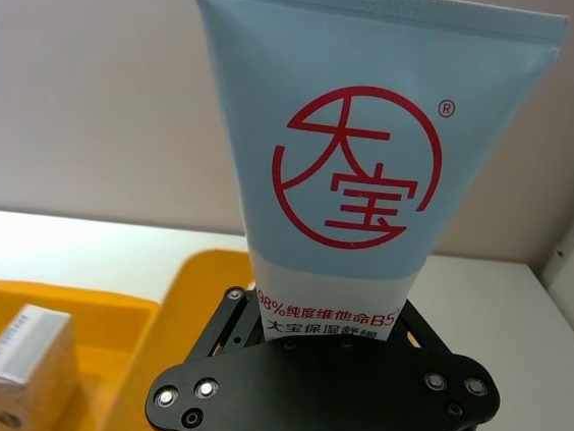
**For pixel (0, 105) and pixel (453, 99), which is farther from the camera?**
Pixel (0, 105)

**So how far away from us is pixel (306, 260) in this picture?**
10.2cm

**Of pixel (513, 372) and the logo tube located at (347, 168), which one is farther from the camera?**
Pixel (513, 372)

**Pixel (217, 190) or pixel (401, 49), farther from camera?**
Pixel (217, 190)

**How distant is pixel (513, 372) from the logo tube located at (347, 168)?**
46.7cm

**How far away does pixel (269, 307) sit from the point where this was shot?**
11.9cm

